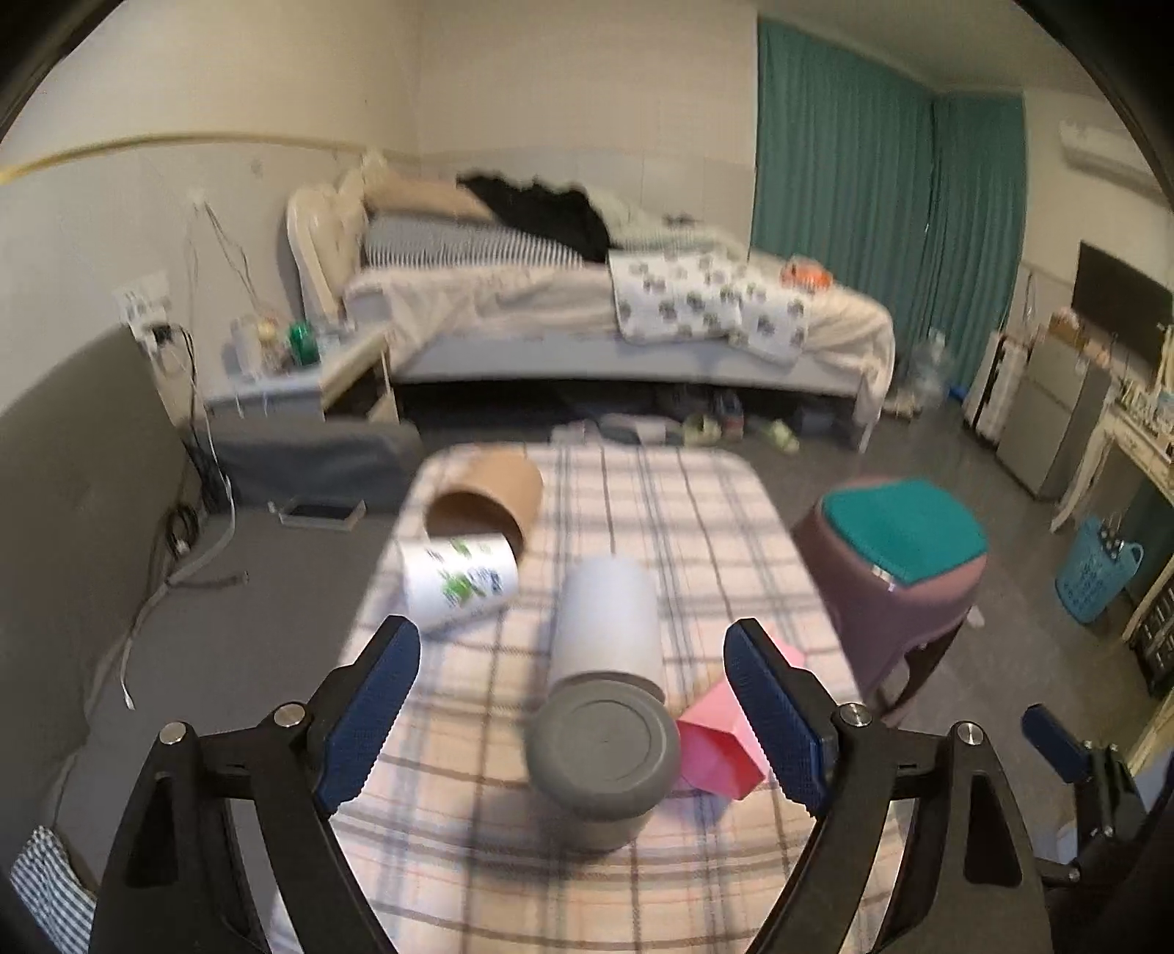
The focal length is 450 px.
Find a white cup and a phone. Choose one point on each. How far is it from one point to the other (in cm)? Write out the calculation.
White cup: at (458, 577), depth ≈ 30.7 cm
Phone: at (312, 514), depth ≈ 74.4 cm
Offset in the image plane ≈ 40.2 cm
Depth offset = 74.4 - 30.7 = 43.7 cm
Total distance = √(offset in the image plane² + depth offset²) = √(40.2² + 43.7²) = 59.4 cm
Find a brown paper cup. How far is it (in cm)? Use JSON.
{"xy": [495, 494], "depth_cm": 34.1}
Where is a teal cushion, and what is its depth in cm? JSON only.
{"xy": [907, 528], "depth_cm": 49.8}
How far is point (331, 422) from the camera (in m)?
0.755
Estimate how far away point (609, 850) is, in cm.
20.0
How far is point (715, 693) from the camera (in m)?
0.236
